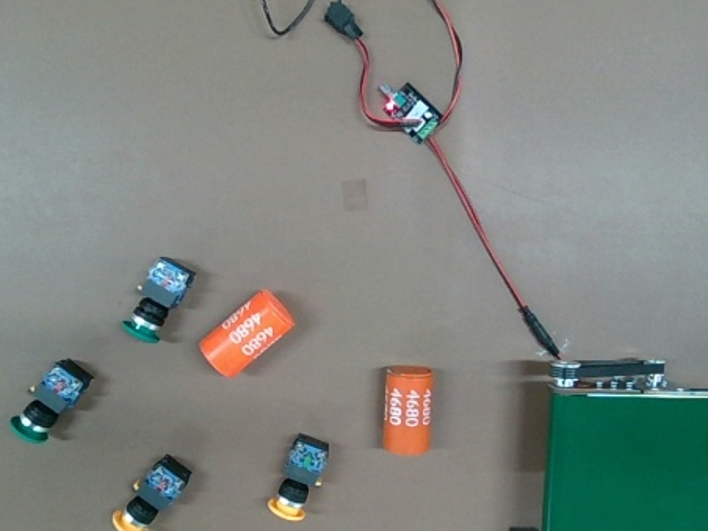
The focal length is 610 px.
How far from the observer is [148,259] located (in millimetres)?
600

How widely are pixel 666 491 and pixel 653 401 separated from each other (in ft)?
0.287

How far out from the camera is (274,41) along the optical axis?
59.4cm

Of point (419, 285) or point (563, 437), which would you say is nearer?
point (563, 437)

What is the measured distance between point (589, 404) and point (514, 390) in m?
0.086

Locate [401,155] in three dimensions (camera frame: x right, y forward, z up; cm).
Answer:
(4.7, 59.9, 10.6)

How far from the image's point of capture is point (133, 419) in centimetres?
60.5

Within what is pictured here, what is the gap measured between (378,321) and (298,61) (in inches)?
10.29

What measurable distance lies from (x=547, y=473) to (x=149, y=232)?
1.464 ft

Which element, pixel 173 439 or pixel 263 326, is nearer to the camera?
pixel 263 326

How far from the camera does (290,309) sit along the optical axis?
60.5 centimetres

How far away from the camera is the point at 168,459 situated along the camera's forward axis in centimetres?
60.1

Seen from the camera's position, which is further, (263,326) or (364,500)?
(364,500)

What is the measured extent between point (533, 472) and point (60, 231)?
0.533 m

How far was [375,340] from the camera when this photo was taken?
0.607 metres

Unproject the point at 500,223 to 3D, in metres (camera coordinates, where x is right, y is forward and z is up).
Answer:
(0.145, 0.603, 0.041)

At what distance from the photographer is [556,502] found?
1.784 feet

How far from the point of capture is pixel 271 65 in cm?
59.4

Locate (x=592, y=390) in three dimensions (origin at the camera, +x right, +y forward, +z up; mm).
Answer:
(220, 544, -115)

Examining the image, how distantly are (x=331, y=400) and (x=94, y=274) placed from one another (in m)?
0.263

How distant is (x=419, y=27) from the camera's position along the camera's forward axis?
0.595 metres
